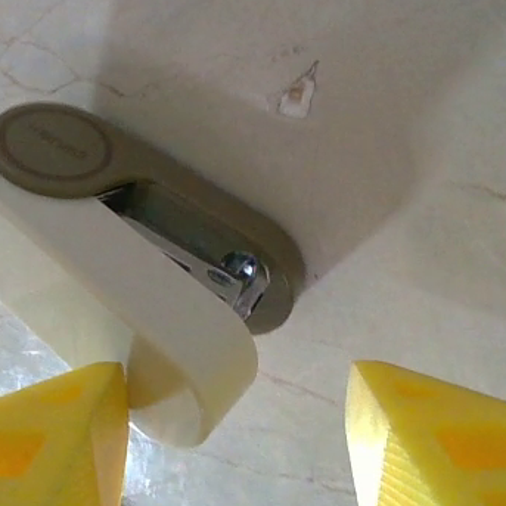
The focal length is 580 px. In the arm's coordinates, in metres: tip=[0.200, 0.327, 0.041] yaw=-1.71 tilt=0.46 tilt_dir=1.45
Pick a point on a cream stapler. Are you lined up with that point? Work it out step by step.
Cream stapler: pixel (102, 307)
Going straight down, the gripper lands at: (235, 393)
Offset right in the image: about -0.018 m
Offset up in the image: about 0.016 m
Image right, in the arm's axes = (cos(yaw), sin(yaw)) = (cos(-1.71), sin(-1.71)) = (-0.139, -0.990)
Image up, in the arm's axes = (-sin(yaw), cos(yaw)) = (0.990, -0.139)
Move = offset right * image right + offset up * image up = -0.018 * (-0.139, -0.990) + 0.016 * (0.990, -0.139) = (0.018, 0.016) m
Goal = tip + move = (0.200, 0.327) + (0.018, 0.016) = (0.218, 0.343) m
Distance to move = sqrt(0.018^2 + 0.016^2) = 0.024 m
Lined up (within 0.02 m)? 0.024 >= 0.02, so no
